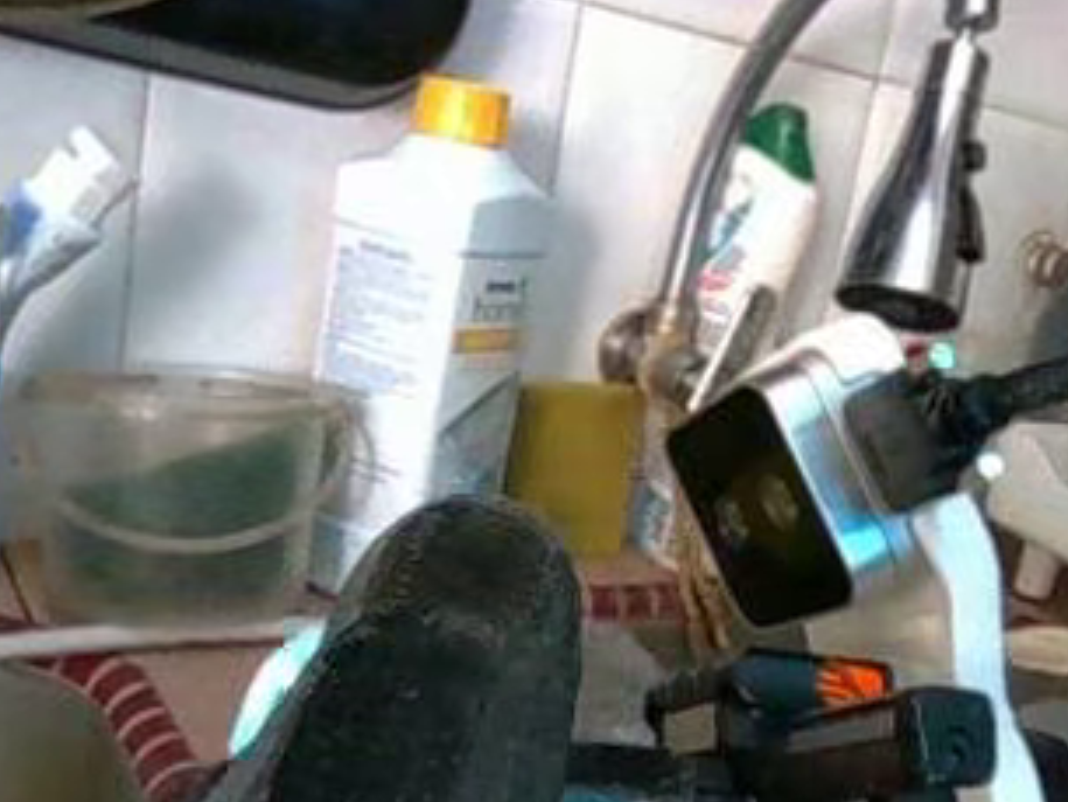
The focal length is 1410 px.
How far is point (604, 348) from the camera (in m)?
0.744
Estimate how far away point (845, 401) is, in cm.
23.3
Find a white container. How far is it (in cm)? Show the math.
Location: (439, 218)
Opposite edges: (325, 326), (520, 347)
Span in the image = sqrt((520 - 325)^2 + (347 - 326)^2) = 196 px
True span: about 8.3 cm
Depth = focal length * true span / span in the image = 1410 * 8.3 / 196 = 59.7 cm
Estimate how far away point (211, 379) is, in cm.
60.3
